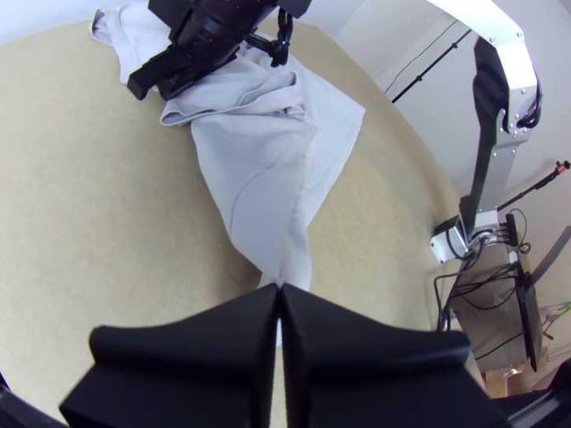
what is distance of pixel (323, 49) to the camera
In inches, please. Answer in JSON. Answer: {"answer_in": 25.5}
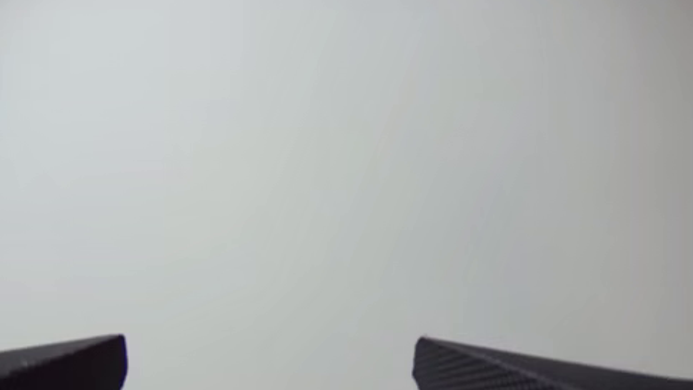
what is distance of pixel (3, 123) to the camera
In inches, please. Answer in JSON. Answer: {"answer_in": 24.1}
